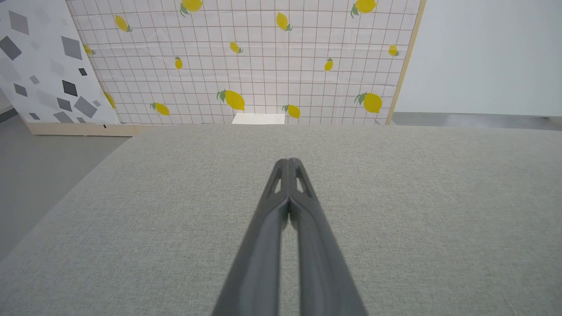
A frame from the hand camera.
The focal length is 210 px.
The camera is 21.2 cm above the table.
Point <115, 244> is 0.0 cm above the table.
